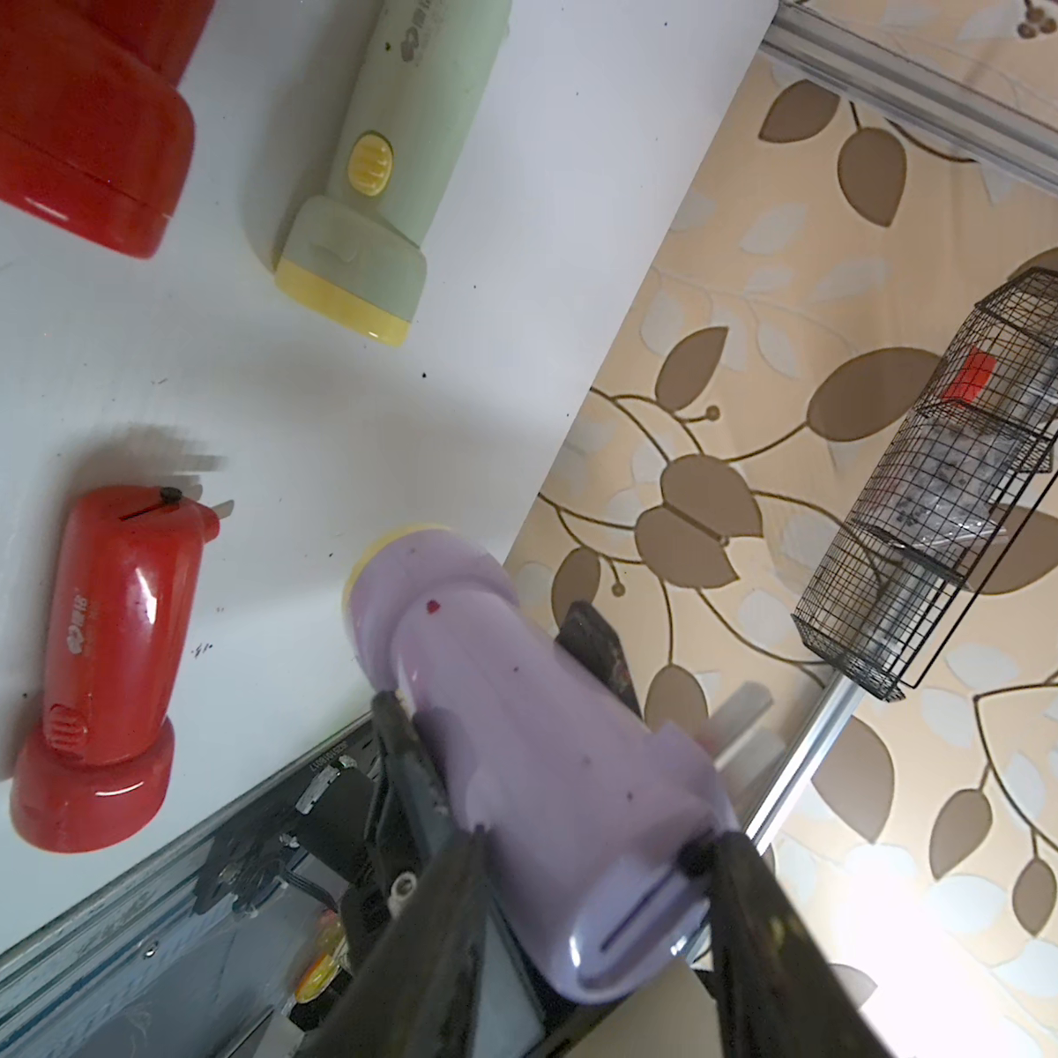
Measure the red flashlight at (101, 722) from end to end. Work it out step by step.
Real size ≈ 12.3 cm
Endpoints: (76, 851), (149, 487)
Size in pixels = √((149 - 76)² + (851 - 487)²) = 371 px
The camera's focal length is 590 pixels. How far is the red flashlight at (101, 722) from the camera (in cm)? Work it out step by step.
Depth = focal length × real size / size in pixels = 590 × 12.3 / 371 = 19.6 cm
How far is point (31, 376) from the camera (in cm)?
15.7
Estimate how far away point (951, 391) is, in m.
0.524
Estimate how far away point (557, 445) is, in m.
0.627
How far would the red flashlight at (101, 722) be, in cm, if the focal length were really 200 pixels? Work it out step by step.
Depth = focal length × real size / size in pixels = 200 × 12.3 / 371 = 6.6 cm
